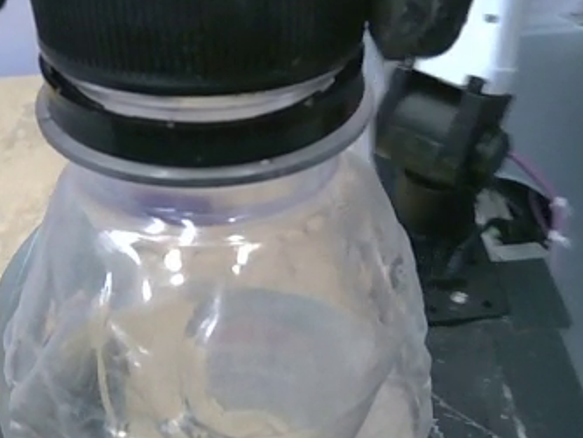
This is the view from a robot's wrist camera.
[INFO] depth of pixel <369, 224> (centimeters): 7.8
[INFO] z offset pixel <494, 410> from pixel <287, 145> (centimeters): 37.8
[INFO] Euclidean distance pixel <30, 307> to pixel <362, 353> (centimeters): 3.8
